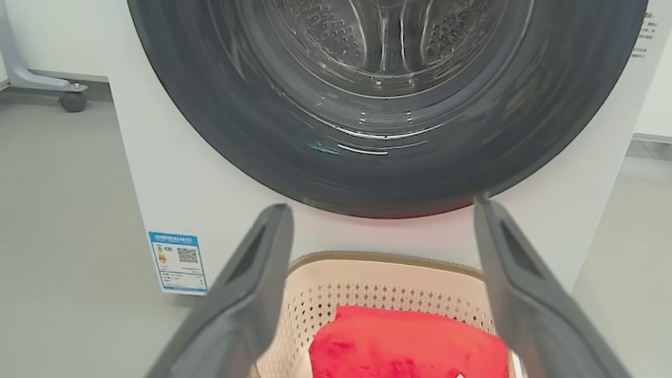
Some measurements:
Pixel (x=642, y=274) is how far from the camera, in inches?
32.5
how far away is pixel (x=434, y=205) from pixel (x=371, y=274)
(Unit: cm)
12.9
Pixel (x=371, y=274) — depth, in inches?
23.0
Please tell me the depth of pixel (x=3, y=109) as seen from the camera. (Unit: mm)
1089
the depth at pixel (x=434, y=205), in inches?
20.5
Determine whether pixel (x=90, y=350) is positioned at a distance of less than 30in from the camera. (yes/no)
Yes
